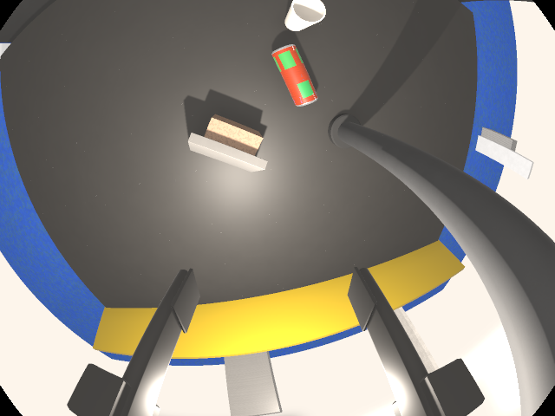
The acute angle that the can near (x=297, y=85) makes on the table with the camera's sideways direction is 65°.
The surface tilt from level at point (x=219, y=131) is 0°.
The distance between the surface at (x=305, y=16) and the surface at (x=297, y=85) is 17.6cm.
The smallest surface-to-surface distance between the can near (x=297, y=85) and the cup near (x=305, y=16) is 4.0cm.
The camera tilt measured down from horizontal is 56°.
